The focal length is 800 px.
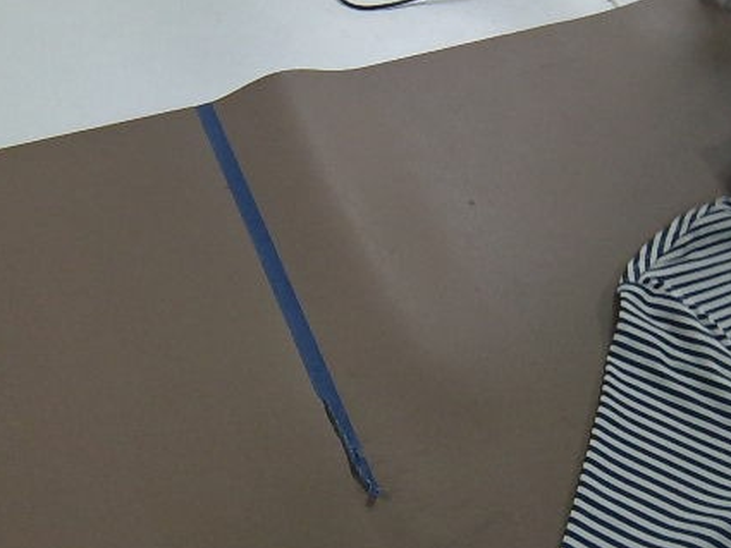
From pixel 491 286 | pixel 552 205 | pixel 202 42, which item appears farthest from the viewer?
pixel 202 42

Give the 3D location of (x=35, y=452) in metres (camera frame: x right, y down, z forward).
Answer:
(-0.129, 0.070, 0.308)

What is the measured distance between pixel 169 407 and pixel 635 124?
299 mm

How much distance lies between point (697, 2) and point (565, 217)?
0.698ft

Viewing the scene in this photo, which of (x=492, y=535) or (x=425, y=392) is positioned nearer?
(x=492, y=535)

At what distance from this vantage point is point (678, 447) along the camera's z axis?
34.9 centimetres

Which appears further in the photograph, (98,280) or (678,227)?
(678,227)

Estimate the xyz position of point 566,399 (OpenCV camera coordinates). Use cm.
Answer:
(9.0, 5.6, 35.4)

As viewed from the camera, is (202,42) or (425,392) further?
(202,42)

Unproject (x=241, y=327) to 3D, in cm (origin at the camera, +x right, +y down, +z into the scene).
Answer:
(-5.4, 2.4, 35.1)

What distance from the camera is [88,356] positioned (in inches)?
13.13

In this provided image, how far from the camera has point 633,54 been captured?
487 millimetres

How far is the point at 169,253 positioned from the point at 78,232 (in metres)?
0.042

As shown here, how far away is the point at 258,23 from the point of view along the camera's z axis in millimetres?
621

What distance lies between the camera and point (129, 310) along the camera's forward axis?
34.8 centimetres

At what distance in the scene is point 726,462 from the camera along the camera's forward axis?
1.139 feet

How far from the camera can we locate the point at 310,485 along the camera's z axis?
31.6cm

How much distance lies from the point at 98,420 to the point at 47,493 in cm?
3.4

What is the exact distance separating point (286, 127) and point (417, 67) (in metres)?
0.088

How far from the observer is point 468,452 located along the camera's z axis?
0.333m

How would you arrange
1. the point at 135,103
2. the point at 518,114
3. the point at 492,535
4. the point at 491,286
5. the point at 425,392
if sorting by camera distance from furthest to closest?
1. the point at 135,103
2. the point at 518,114
3. the point at 491,286
4. the point at 425,392
5. the point at 492,535

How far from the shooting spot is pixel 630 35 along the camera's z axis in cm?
49.6

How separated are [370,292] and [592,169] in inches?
5.86
